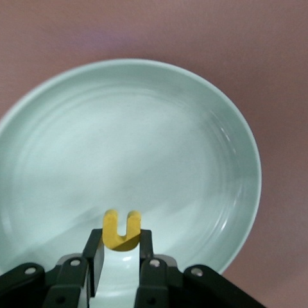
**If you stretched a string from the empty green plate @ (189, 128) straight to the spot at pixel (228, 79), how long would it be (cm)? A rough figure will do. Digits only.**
5

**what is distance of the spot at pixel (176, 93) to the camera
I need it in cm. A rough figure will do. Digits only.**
17

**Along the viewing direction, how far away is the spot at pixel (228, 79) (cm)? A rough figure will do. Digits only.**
19

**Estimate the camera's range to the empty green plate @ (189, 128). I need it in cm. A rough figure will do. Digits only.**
18

